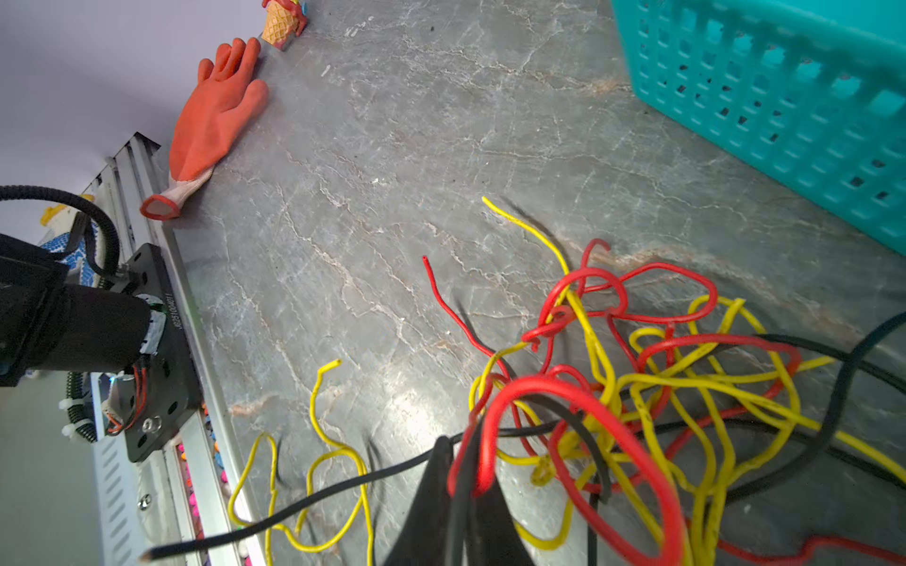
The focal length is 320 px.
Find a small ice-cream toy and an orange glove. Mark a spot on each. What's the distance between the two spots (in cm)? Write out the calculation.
Small ice-cream toy: at (288, 20), depth ~ 35.1 cm
Orange glove: at (228, 99), depth ~ 35.1 cm
Gap across the image ~ 10.5 cm
Depth gap = 35.1 - 35.1 = 0.0 cm
Distance = sqrt(gap across the image**2 + depth gap**2) = sqrt(10.5**2 + 0.0**2) = 10.5 cm
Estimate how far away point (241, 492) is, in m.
0.216
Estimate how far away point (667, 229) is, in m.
0.169
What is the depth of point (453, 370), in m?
0.187
